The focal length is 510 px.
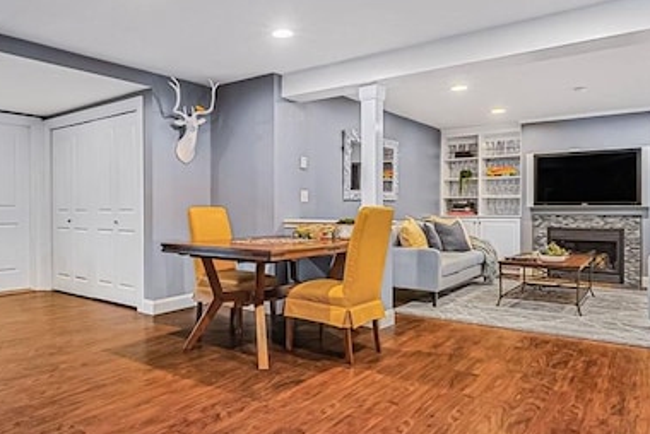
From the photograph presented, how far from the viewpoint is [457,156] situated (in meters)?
9.06

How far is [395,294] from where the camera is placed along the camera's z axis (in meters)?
6.01

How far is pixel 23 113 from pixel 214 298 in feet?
12.8

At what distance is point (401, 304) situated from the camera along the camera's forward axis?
5.46 meters

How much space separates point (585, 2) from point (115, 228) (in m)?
4.41

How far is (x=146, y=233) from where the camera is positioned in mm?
4717

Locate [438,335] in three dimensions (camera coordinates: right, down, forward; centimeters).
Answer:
(87, 94, 428)

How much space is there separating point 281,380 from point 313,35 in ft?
8.14

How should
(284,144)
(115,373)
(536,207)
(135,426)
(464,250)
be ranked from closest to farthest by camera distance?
1. (135,426)
2. (115,373)
3. (284,144)
4. (464,250)
5. (536,207)

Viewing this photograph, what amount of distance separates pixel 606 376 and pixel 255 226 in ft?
9.57

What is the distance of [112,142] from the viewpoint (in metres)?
5.11

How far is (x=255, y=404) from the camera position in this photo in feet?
8.81

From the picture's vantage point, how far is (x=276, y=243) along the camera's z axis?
3682 mm

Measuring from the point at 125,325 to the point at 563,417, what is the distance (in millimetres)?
3273

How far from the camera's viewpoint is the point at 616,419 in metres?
2.72

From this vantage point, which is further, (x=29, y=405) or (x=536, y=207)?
(x=536, y=207)

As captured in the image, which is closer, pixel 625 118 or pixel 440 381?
pixel 440 381

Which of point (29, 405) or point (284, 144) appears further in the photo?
point (284, 144)

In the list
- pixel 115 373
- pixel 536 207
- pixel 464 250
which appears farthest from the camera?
pixel 536 207

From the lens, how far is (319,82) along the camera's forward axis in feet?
15.6

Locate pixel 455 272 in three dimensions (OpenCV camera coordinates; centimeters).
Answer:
(137, 59, 583)

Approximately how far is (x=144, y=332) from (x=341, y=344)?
160cm

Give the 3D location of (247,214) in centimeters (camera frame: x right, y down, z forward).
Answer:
(-79, -3, 500)
